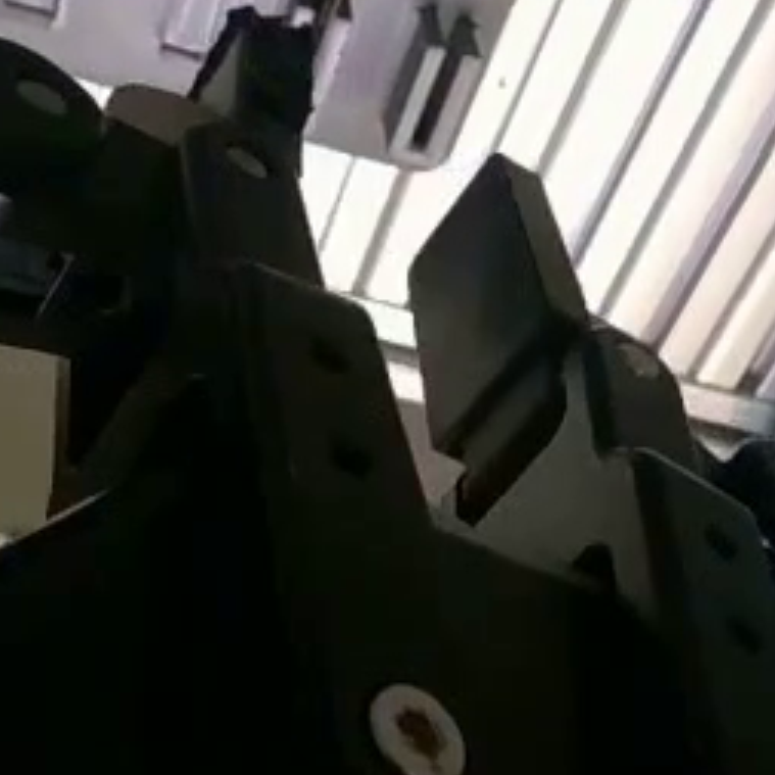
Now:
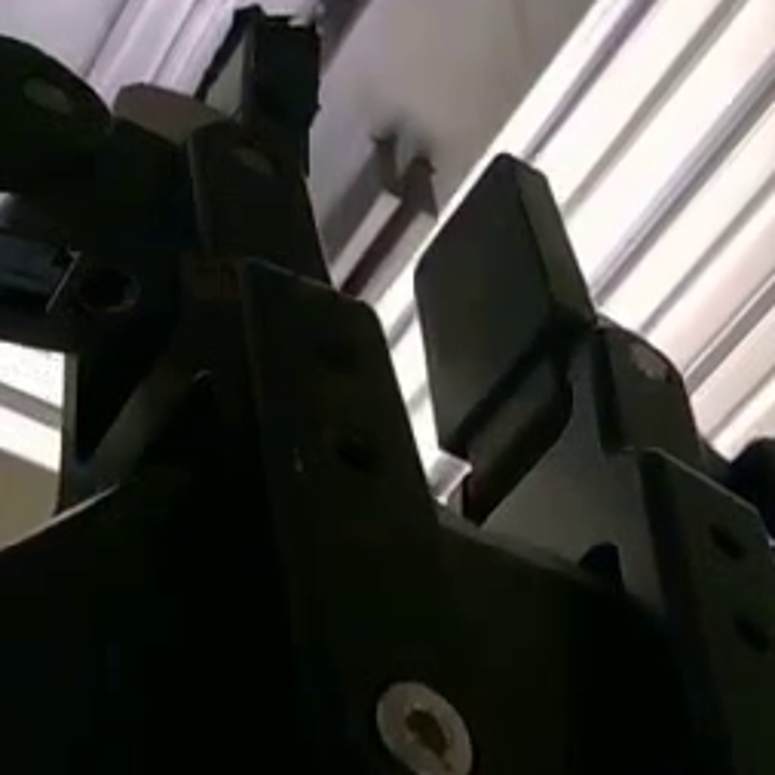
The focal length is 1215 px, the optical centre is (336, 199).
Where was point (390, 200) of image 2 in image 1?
[438, 51]
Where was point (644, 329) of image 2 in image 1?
[697, 130]
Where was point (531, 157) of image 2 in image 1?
out of view
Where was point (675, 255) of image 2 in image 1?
[708, 58]
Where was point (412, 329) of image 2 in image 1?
hidden
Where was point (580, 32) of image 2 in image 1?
out of view
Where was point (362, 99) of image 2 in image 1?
out of view
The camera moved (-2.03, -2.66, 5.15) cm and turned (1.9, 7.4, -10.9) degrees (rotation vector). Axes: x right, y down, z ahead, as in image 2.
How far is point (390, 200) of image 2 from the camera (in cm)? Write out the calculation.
Same point in image 1: (438, 51)
Lens distortion: small
With the camera's turn undone = (438, 51) rotated by (-1.9, -7.4, 10.9) degrees = (304, 99)
Shift in y = 99 - 200 = -101 px
Pixels from centre = 99 - 199 = -100 px
Depth = (focal length * move down - pixels from centre * move ahead) / shift = (1215 * (-2.66) - (-100) * 5.15) / (-101) = (-3231.9 - (-515)) / (-101) = -2716.9 / (-101) = 26.9 cm
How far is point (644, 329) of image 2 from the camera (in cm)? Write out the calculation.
Same point in image 1: (697, 130)
Lens distortion: small
With the camera's turn undone = (697, 130) rotated by (-1.9, -7.4, 10.9) degrees = (535, 224)
Shift in x = 535 - 644 = -109 px
Pixels from centre = 535 - 336 = 199 px
Depth = (focal length * move right - pixels from centre * move ahead) / shift = (1215 * (-2.03) - 199 * 5.15) / (-109) = (-2466.45 - 1024.85) / (-109) = -3491.3 / (-109) = 32.0 cm
